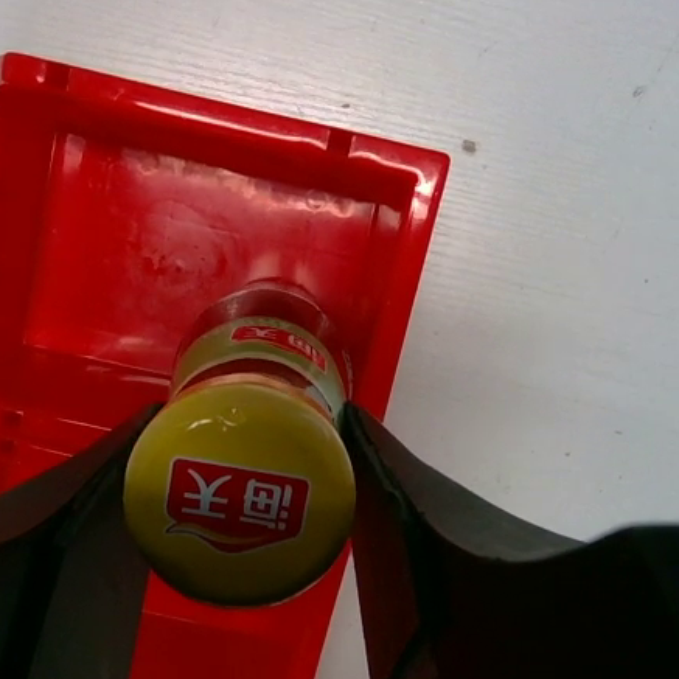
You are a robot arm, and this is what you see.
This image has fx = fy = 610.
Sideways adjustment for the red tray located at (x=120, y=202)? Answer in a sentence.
The arm's lateral step to align the jaws with the red tray located at (x=120, y=202) is 0.065 metres left.

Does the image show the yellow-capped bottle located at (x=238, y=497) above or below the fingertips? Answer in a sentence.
The yellow-capped bottle located at (x=238, y=497) appears below the fingertips in the image.

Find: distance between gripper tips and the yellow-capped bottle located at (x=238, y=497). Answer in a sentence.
The yellow-capped bottle lies roughly 0.053 metres from the fingertips.

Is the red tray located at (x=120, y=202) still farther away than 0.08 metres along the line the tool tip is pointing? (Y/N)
Y

